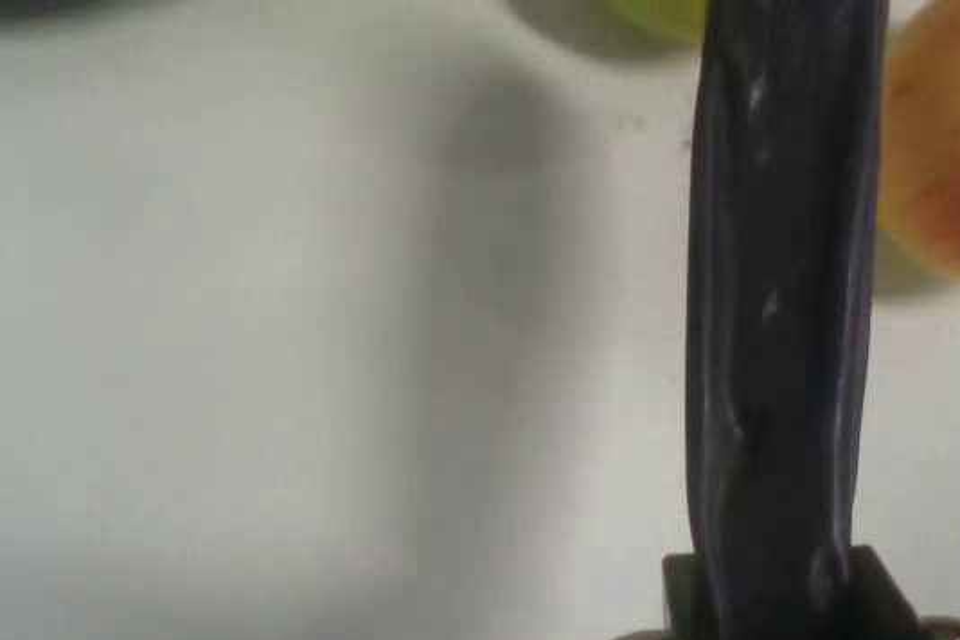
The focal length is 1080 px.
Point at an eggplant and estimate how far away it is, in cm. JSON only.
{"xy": [782, 396], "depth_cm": 16.6}
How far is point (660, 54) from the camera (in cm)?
31.1
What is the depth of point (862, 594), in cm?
16.4
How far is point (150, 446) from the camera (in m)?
0.270
